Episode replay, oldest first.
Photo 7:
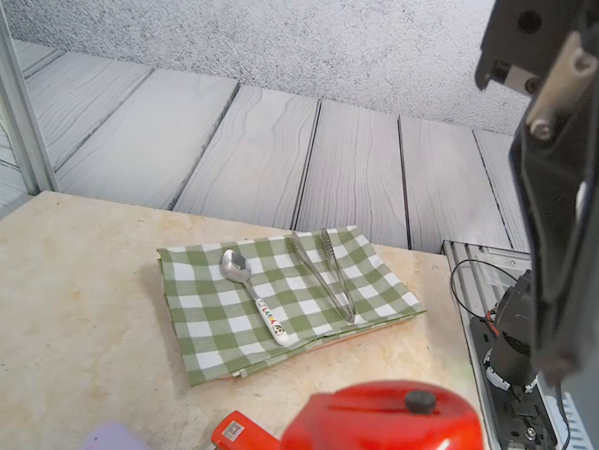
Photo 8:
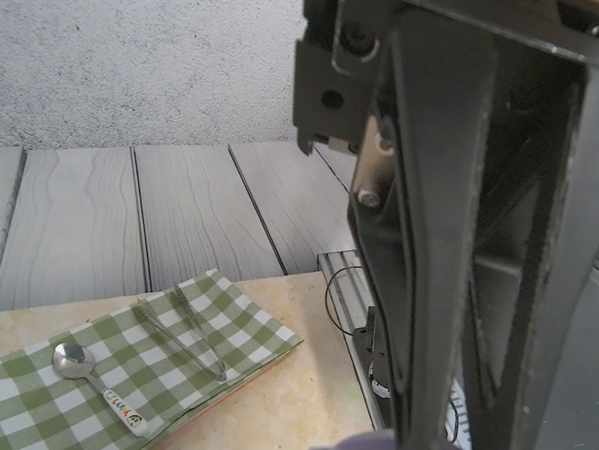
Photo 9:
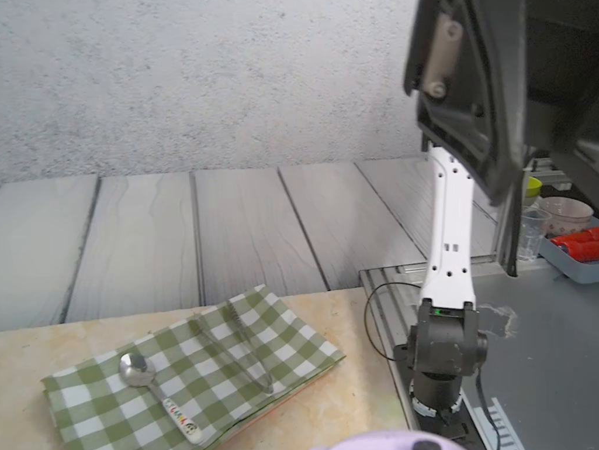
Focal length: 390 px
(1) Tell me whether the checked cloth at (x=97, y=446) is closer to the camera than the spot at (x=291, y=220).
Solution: yes
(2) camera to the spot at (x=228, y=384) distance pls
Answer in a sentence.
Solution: That's 52.5 centimeters.
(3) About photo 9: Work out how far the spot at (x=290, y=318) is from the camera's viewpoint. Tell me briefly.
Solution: 61.4 centimeters, roughly.
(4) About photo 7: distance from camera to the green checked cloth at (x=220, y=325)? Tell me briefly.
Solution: Estimated at 49.2 centimeters.
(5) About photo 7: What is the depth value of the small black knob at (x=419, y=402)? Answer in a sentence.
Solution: The small black knob at (x=419, y=402) sits about 7.0 centimeters away.
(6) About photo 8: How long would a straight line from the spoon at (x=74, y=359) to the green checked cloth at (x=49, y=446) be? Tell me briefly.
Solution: roughly 10.4 centimeters
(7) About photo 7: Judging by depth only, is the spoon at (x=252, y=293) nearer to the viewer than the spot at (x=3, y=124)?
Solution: yes
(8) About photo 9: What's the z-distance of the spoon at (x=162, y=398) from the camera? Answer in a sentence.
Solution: That's 51.2 centimeters.
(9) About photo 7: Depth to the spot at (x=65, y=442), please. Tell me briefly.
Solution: Around 38.7 centimeters.
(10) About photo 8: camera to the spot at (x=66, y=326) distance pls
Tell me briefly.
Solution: Approximately 61.2 centimeters.
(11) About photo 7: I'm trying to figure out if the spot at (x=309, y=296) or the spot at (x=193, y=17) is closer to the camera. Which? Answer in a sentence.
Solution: The spot at (x=309, y=296) sits closer.
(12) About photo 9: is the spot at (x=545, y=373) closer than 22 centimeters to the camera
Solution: no
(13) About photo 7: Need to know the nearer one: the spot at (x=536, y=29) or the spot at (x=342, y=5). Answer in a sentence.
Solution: The spot at (x=536, y=29) is closest.
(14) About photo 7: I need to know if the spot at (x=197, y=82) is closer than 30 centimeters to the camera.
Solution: no
